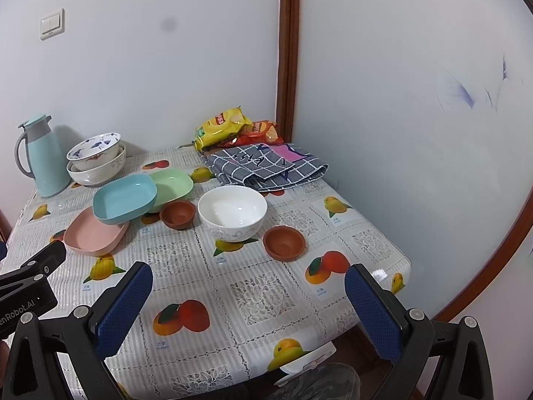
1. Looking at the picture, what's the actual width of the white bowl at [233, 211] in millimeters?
117
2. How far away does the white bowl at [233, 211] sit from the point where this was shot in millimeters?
444
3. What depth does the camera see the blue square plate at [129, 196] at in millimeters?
443
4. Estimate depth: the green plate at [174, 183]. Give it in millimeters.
549
